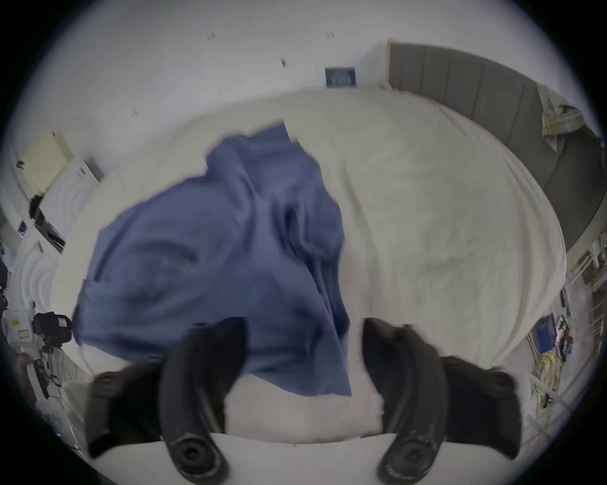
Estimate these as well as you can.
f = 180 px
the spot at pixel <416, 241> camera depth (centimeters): 19.0
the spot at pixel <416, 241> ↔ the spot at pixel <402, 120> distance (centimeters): 38.9
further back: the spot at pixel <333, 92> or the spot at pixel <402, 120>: spot at pixel <333, 92>
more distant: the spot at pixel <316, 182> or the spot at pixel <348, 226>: spot at pixel <316, 182>
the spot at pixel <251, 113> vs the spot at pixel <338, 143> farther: spot at pixel <251, 113>
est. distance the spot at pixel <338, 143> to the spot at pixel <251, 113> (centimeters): 43.7
